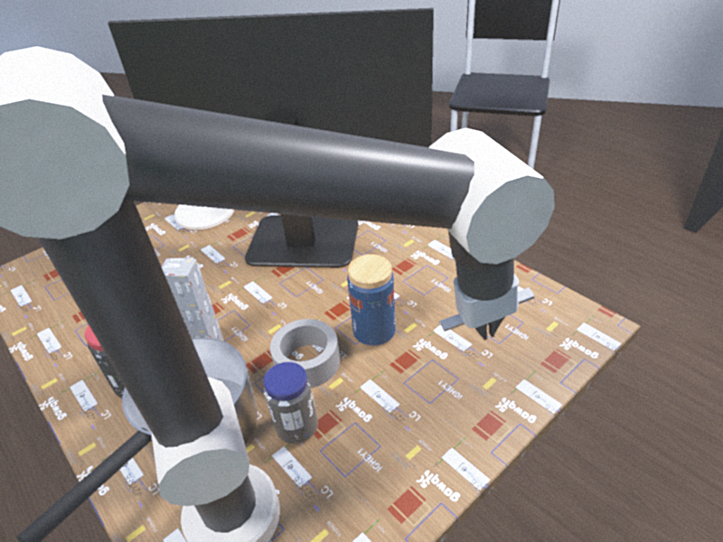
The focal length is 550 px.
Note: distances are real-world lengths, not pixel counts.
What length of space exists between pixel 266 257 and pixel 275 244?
1.78 inches

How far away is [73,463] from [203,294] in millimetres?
301

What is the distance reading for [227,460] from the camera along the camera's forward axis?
1.805ft

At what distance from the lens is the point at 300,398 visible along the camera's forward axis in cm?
72.5

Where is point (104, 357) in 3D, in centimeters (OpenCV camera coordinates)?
(-37.3, 12.5, 79.2)

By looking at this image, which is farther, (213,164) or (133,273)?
(133,273)

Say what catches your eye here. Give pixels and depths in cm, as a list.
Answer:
- jar (371, 299): 83.9 cm
- monitor (293, 87): 92.5 cm
- box (192, 297): 81.7 cm

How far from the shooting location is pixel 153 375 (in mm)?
466

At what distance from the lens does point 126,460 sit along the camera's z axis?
2.223 ft

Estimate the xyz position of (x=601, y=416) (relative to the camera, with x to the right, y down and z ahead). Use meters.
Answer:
(0.775, 0.471, 1.765)

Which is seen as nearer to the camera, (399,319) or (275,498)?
(275,498)

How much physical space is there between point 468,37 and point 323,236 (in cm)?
199.2

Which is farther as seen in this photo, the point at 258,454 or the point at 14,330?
the point at 14,330

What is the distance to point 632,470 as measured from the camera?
5.320 ft

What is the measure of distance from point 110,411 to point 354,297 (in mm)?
418

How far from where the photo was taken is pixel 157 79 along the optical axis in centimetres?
94.2

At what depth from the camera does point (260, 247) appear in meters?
1.126

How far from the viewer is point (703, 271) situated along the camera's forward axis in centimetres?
224.8
